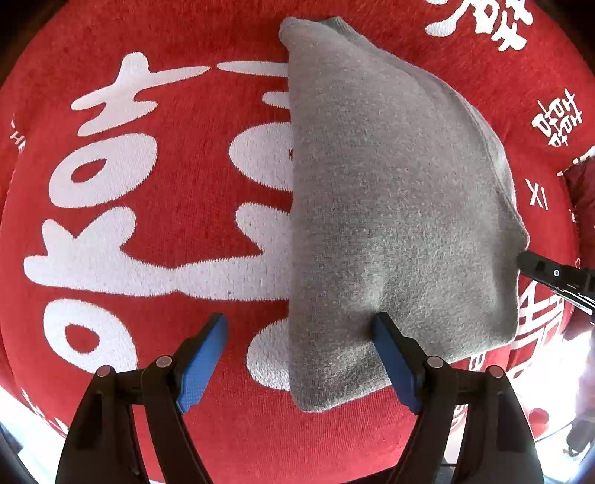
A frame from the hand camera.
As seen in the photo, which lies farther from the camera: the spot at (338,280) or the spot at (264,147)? The spot at (264,147).
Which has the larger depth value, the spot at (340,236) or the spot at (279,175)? The spot at (279,175).
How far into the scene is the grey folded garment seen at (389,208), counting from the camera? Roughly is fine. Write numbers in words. Twelve centimetres.
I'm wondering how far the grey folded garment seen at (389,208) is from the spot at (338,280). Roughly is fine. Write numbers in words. Five centimetres.
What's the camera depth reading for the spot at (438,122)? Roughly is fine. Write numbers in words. Fifteen centimetres.
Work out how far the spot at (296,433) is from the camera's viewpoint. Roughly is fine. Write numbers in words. Twelve centimetres.
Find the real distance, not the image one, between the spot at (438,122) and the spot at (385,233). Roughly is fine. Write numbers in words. Fourteen centimetres.
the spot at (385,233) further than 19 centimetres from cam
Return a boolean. False
